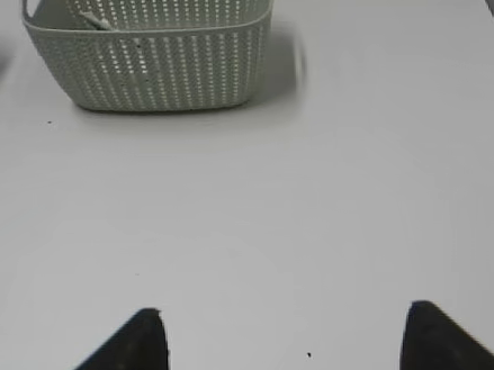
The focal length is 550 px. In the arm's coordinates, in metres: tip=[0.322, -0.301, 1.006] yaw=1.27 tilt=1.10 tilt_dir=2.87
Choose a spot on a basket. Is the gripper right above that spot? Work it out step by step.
Basket: at (155, 46)
Going straight down, the gripper lands: below the picture
Offset right in the picture: about -0.103 m
Offset up in the picture: about 0.332 m
Picture right, in the arm's axes = (cos(yaw), sin(yaw)) = (cos(1.27), sin(1.27)) = (0.296, 0.955)
Picture up, in the arm's axes = (-sin(yaw), cos(yaw)) = (-0.955, 0.296)
Move = offset right * picture right + offset up * picture up = -0.103 * (0.296, 0.955) + 0.332 * (-0.955, 0.296) = (-0.348, 0.000) m
Target = tip + move = (0.322, -0.301) + (-0.348, 0.000) = (-0.026, -0.301) m
Distance to move = sqrt((-0.348)^2 + 0.000^2) = 0.348 m
Lined up (within 0.02 m)? 0.348 >= 0.02, so no
